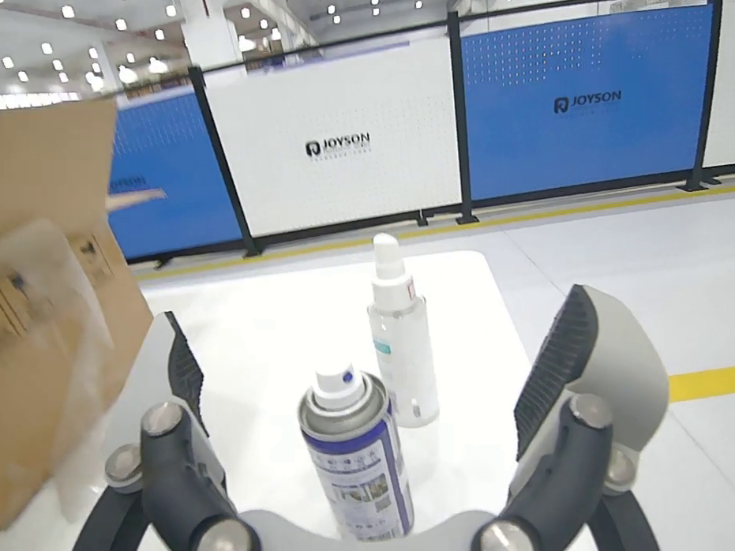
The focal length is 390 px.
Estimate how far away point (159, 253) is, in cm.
268.0
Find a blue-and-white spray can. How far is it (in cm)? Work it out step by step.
Location: (357, 455)
Endpoints: (311, 460), (400, 443)
Apparent size = √((400 − 311)² + (460 − 443)²) = 91 px
Actual size ≈ 4.1 cm
Distance from the camera = focal length × actual size ÷ apparent size = 390 × 4.1 ÷ 91 = 17.6 cm
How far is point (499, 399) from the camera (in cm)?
28.2
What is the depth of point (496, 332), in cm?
35.9
